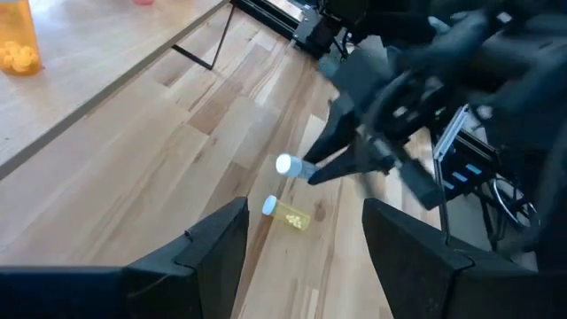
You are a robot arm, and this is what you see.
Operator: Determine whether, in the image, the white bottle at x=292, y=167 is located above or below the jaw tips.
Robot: Above.
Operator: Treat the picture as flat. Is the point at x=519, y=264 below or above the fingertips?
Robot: Below.
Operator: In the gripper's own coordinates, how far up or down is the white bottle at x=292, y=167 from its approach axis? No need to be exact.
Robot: 0.04 metres down.
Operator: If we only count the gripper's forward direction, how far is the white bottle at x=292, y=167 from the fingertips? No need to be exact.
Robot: 0.15 metres.
